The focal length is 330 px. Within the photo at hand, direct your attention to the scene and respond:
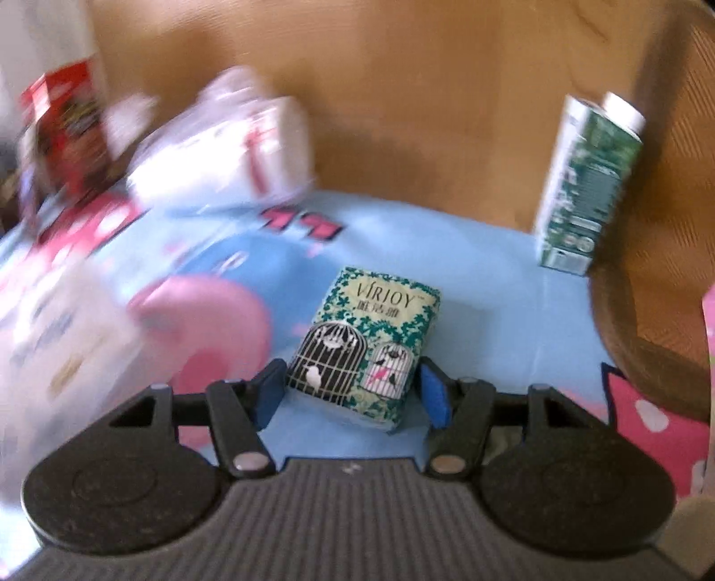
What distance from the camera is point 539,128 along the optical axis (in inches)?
8.30

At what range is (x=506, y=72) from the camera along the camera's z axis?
193mm

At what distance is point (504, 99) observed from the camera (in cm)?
21.0

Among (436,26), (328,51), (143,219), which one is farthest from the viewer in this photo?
(143,219)

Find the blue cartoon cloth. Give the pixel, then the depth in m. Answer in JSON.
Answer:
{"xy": [491, 285], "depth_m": 0.195}

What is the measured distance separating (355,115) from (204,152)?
140mm

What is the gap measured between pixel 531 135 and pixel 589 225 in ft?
0.300

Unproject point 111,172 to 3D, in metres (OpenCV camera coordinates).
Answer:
(-0.333, -0.161, 0.360)

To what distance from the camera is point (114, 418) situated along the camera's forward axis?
6.2 cm

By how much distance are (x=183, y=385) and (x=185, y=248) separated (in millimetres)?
120

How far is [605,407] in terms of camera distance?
0.128 meters

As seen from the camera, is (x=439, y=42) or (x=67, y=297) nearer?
(x=67, y=297)

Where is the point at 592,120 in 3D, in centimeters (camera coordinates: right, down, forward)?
(14.4, -9.9, 13.9)

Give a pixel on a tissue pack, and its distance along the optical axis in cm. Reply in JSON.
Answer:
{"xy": [372, 343], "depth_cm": 12.2}

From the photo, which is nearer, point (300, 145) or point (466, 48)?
point (466, 48)

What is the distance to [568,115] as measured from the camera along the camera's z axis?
0.582 ft

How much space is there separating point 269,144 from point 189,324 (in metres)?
0.136

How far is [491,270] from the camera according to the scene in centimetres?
20.3

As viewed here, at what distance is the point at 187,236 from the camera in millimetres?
248
